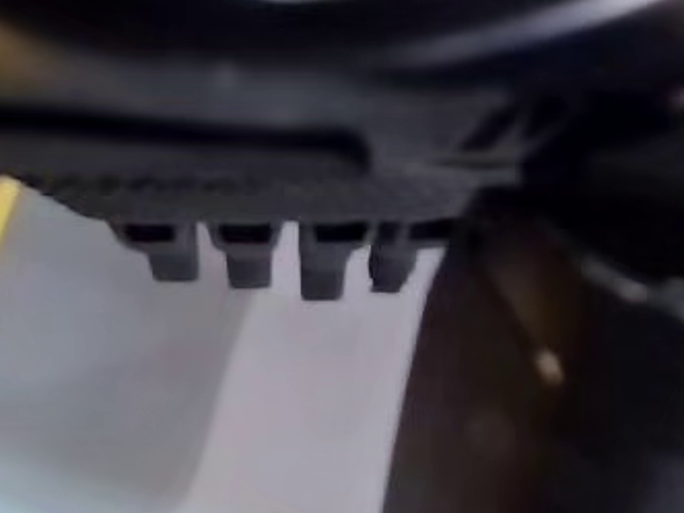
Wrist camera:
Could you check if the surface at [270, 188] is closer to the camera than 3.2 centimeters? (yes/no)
No
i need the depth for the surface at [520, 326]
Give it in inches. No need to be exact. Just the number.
2
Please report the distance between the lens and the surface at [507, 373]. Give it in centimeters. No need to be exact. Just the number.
5
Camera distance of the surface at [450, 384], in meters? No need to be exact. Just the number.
0.06
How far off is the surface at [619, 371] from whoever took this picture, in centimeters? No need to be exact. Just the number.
5
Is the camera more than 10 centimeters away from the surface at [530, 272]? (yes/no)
No
